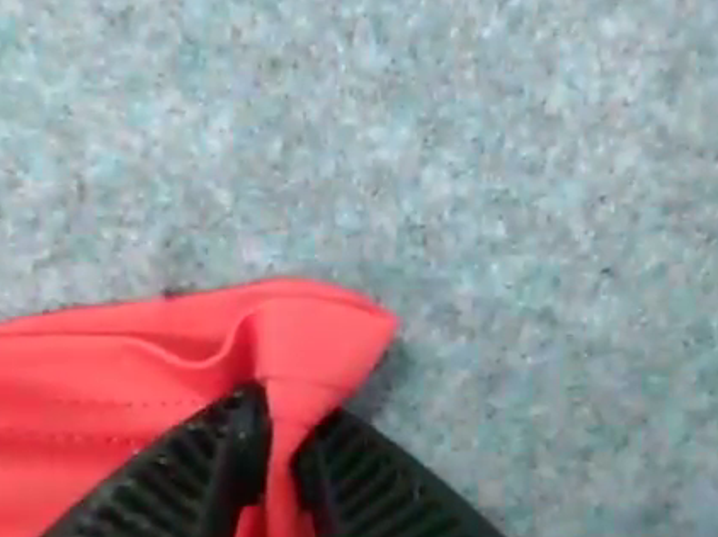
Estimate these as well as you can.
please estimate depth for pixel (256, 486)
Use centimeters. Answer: 11.6 cm.
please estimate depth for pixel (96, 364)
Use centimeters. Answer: 11.6 cm.
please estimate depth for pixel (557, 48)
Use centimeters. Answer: 12.2 cm.
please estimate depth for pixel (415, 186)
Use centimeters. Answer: 12.1 cm.
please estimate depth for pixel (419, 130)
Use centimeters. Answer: 12.1 cm.
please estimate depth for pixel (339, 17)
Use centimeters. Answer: 11.9 cm.
